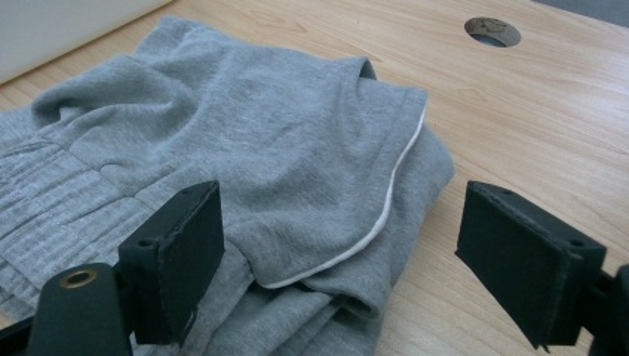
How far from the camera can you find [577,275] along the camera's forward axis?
62 mm

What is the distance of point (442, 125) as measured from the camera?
21.8 centimetres

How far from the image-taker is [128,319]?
59mm

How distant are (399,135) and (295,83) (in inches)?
2.59

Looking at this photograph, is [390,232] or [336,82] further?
[336,82]

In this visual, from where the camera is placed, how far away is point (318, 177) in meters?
0.136

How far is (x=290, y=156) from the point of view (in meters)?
0.138

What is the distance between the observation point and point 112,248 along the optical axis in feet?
0.372

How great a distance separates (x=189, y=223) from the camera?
0.234 feet

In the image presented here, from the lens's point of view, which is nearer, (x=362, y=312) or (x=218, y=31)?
(x=362, y=312)

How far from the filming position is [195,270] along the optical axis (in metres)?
0.074

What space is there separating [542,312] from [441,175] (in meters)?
0.093

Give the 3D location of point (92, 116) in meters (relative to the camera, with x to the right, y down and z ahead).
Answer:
(-0.107, -0.030, 0.155)

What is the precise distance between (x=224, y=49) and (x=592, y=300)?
18.0 centimetres

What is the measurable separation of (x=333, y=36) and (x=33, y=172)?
0.751 ft

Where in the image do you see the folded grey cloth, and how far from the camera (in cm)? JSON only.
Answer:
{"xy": [282, 134], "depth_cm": 14.7}

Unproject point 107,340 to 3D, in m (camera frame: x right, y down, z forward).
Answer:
(-0.029, 0.023, 0.045)

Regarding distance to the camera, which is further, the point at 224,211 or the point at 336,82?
the point at 336,82
